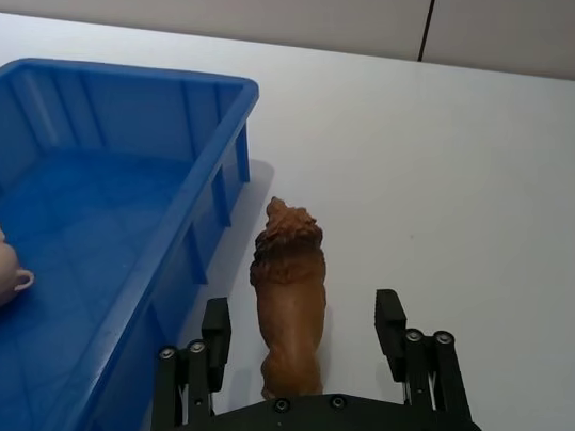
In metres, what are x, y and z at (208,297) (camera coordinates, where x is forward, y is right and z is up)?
(0.237, -0.044, -0.046)

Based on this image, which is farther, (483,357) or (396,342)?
(483,357)

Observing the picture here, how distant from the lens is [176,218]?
182 millimetres

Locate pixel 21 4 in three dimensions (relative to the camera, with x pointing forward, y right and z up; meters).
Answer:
(0.549, -0.355, 0.281)

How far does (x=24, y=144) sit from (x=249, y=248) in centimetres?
18.3

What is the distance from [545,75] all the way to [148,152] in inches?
16.96

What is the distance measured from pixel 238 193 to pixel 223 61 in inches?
9.13

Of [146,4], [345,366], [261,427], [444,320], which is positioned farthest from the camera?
[146,4]

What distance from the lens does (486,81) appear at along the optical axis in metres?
0.44

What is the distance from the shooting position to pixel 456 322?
23.2 cm

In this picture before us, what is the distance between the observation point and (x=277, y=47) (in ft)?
1.61

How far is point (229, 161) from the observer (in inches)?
10.13

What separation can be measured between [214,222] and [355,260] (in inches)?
3.53

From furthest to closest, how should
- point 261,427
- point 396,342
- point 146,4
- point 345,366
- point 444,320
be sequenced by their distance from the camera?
point 146,4
point 444,320
point 345,366
point 396,342
point 261,427

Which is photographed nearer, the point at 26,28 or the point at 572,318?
the point at 572,318

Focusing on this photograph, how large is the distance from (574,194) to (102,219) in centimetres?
34.0

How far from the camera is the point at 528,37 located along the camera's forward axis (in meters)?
0.44

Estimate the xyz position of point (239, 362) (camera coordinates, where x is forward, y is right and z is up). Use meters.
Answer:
(0.213, -0.024, -0.074)

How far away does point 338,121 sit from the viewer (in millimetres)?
379

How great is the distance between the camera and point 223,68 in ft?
1.48

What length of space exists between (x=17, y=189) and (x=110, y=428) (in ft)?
0.70

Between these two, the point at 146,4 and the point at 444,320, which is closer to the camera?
the point at 444,320

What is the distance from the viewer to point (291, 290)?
0.17m
